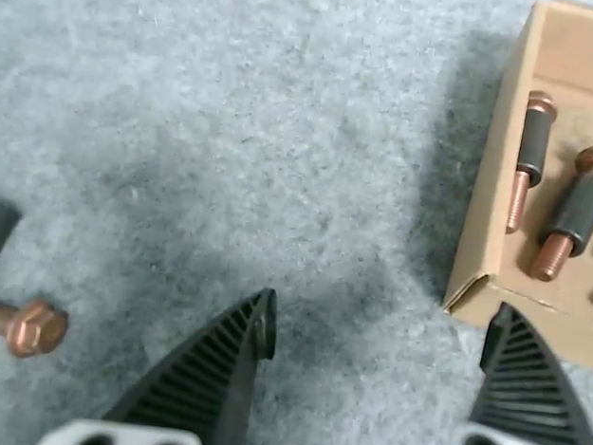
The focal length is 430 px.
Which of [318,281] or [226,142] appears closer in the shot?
[318,281]

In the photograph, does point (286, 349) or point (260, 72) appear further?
point (260, 72)

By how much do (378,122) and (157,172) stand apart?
106 millimetres

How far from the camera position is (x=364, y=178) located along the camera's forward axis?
19.2 cm

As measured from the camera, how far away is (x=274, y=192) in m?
0.188

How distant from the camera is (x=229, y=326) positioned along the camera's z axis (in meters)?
0.110

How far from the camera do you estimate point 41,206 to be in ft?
0.599

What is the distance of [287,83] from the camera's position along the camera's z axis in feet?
0.719

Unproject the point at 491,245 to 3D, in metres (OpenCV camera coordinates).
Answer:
(0.062, 0.007, 0.134)

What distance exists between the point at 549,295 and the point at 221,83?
17.8 centimetres

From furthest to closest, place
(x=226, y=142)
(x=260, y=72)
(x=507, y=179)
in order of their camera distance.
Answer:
(x=260, y=72) > (x=226, y=142) > (x=507, y=179)

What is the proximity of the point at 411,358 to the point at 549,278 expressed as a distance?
2.53 inches

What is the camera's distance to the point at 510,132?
0.512 feet

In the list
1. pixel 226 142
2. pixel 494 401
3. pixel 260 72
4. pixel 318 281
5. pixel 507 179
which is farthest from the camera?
pixel 260 72

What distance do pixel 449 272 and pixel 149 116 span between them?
15.4 centimetres

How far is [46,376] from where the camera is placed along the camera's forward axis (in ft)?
0.496

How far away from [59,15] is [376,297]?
22.9cm

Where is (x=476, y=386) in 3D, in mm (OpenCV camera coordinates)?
(64, 58, 151)

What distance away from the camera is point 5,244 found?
0.174 meters

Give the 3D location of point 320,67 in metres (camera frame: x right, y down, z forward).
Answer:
(0.013, -0.082, 0.226)

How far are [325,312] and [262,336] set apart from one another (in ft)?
0.170

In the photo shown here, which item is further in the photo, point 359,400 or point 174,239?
point 174,239

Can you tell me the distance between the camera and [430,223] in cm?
18.2
